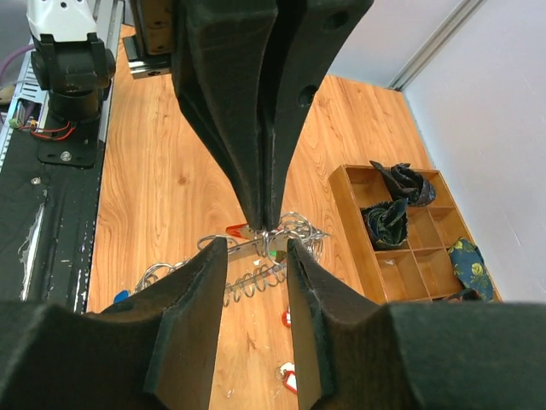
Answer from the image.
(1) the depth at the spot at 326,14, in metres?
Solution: 0.086 metres
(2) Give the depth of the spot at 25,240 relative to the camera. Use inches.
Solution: 15.8 inches
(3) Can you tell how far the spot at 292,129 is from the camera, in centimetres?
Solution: 13.2 centimetres
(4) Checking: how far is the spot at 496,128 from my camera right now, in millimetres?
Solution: 689 millimetres
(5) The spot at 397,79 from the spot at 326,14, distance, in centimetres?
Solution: 96.2 centimetres
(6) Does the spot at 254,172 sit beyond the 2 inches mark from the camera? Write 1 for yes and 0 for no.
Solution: 1
